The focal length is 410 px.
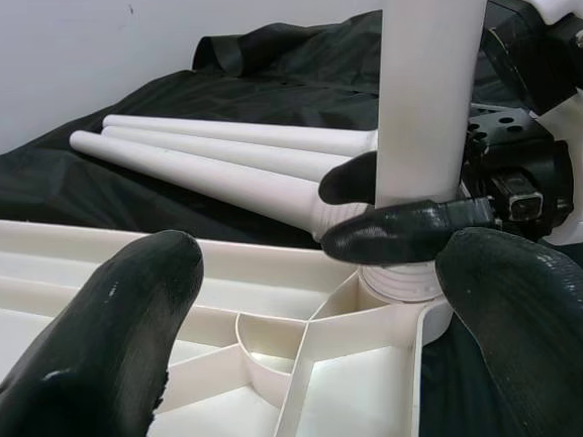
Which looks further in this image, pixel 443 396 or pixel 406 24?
pixel 443 396

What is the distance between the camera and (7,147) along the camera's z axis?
1.933 feet

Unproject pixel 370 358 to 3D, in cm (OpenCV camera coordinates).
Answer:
(4.3, 7.6, 22.1)

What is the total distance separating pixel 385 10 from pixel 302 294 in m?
0.180

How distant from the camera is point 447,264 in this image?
0.320 feet

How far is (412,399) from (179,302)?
14.6 centimetres

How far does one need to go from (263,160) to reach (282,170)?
0.028 m

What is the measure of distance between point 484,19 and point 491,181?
0.063 m

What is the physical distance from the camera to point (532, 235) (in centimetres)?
17.7

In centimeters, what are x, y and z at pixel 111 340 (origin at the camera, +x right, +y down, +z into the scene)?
(-2.7, 1.8, 6.1)

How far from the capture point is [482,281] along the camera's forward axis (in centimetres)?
8.4

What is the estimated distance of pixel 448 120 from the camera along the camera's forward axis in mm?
170

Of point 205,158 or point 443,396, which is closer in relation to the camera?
point 443,396

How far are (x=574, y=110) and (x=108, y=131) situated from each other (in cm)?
54.9

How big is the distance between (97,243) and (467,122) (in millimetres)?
287

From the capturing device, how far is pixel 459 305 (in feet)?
0.311

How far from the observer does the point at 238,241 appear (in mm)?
349

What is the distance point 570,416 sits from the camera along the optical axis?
0.064m

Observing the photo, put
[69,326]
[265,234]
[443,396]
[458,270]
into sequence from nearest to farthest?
[69,326] < [458,270] < [443,396] < [265,234]

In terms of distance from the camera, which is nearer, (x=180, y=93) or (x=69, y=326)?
(x=69, y=326)

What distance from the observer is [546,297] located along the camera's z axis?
0.223ft

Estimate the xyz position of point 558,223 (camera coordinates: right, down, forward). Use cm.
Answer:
(11.6, 0.2, 17.8)

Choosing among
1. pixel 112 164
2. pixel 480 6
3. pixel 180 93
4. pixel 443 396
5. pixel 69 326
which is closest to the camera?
pixel 69 326
